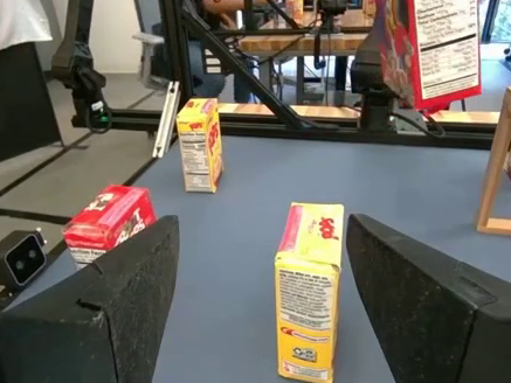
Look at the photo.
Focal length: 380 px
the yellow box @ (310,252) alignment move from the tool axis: 4 cm to the right, then 8 cm down
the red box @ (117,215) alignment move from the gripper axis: 11 cm to the left, then 9 cm down
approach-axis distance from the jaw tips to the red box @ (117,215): 18 cm
